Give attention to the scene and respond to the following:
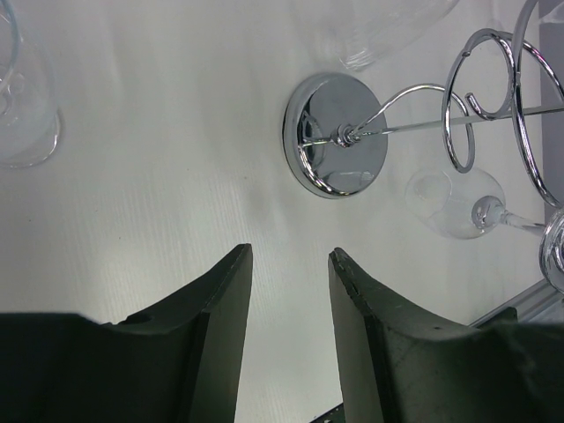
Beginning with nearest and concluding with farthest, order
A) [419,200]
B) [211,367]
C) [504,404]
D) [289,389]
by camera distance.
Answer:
1. [504,404]
2. [211,367]
3. [289,389]
4. [419,200]

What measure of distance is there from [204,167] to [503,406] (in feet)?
1.089

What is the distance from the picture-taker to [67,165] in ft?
0.930

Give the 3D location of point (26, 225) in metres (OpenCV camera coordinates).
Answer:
(-0.208, 0.011, 0.272)

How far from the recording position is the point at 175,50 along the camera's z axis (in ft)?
1.056

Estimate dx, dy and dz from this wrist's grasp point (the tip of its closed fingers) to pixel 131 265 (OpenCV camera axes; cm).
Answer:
(-14.3, 3.0, 16.4)

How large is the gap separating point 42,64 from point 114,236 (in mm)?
149

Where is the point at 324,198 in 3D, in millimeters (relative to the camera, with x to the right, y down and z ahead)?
(46, -16, 418)

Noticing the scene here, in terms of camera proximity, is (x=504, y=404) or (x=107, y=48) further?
(x=107, y=48)

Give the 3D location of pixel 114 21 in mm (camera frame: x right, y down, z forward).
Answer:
(-149, -165, 295)

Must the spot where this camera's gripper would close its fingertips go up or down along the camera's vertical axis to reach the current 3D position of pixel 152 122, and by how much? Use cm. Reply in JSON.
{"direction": "up", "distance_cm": 10.2}

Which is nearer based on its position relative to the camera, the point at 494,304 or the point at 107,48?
the point at 107,48

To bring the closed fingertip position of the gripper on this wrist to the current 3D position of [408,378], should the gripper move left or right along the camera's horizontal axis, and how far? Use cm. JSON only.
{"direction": "right", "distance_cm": 1.9}

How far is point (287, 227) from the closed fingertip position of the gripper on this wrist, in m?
0.245

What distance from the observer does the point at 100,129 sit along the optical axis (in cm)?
29.4

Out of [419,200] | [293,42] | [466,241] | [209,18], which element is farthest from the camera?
[466,241]

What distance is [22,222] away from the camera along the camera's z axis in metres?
0.271

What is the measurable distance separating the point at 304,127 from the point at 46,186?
248 mm

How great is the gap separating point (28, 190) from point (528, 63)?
2.602 feet

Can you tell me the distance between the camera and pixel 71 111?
0.283 metres

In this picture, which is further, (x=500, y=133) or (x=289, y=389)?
(x=500, y=133)

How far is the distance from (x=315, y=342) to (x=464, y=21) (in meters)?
0.531

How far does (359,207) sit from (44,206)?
0.337 metres

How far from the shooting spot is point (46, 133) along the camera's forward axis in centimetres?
27.4

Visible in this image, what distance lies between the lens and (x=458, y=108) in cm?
53.7

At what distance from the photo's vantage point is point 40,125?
272mm

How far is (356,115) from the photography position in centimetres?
41.1
